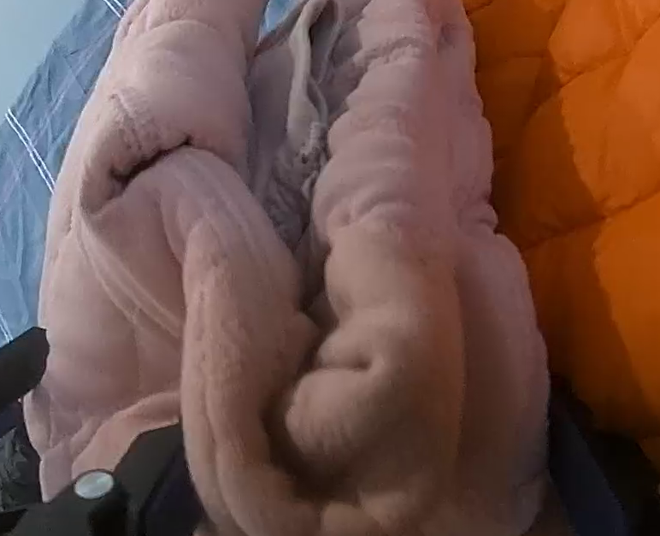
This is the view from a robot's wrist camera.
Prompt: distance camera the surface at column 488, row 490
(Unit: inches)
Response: Approximately 3.5 in.

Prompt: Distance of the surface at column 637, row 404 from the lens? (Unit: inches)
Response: The camera is 3.2 in from the surface at column 637, row 404.

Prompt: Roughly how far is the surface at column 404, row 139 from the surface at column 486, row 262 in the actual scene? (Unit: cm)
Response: ~2.7 cm

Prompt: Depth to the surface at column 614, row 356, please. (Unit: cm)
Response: The depth is 8.6 cm.

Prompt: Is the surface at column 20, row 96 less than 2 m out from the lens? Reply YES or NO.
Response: YES.

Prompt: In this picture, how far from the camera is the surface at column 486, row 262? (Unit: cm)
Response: Somewhere near 9.5 cm.

